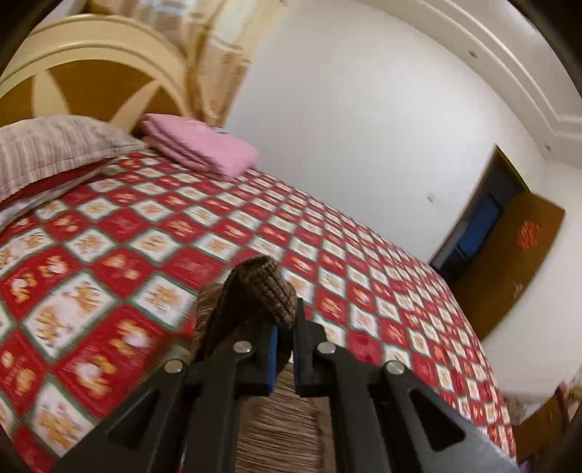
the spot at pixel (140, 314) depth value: 0.24 m.
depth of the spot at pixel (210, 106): 1.11 m.
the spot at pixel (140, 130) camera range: 0.73 m.
